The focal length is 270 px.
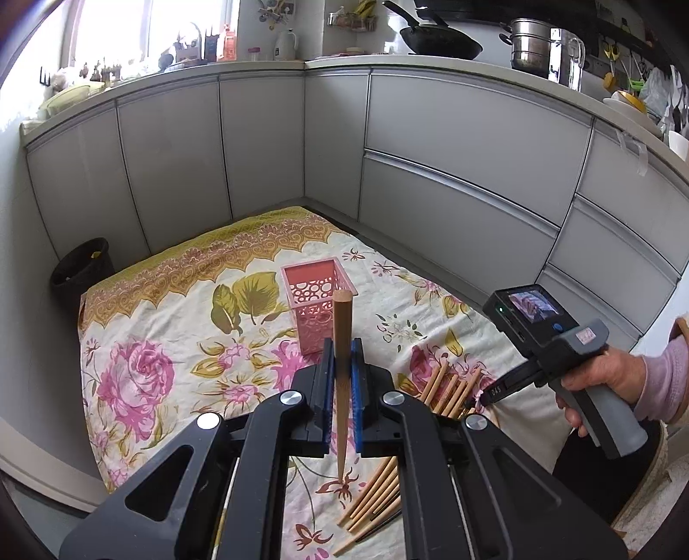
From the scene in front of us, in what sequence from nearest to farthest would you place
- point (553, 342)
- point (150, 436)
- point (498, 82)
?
1. point (553, 342)
2. point (150, 436)
3. point (498, 82)

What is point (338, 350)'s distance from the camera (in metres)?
0.11

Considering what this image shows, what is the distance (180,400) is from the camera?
0.27 metres

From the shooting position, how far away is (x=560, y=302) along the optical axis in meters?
0.59

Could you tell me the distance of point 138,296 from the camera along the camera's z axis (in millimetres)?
386

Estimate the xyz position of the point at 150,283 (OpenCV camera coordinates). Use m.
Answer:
(-0.375, 0.003, 0.413)

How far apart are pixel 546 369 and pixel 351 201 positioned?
1029mm

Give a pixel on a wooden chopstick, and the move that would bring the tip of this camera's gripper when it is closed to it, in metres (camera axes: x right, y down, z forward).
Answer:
(342, 328), offset (0.000, -0.016, -0.024)

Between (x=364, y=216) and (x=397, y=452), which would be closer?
(x=397, y=452)

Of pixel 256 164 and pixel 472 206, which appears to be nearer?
pixel 472 206

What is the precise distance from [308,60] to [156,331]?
1504 millimetres

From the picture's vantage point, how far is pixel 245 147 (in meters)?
0.94

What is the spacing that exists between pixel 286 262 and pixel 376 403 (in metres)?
0.45

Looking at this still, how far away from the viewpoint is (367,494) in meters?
0.21

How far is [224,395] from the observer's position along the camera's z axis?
289 millimetres

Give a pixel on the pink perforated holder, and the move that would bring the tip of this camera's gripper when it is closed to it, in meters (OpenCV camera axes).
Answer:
(317,302), offset (-0.029, -0.013, 0.158)

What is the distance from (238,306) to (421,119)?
2.419 feet

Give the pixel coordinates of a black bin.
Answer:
[82,272]

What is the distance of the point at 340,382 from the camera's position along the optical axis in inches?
4.42

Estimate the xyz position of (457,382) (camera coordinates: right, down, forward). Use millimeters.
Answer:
(154, 136, 319)
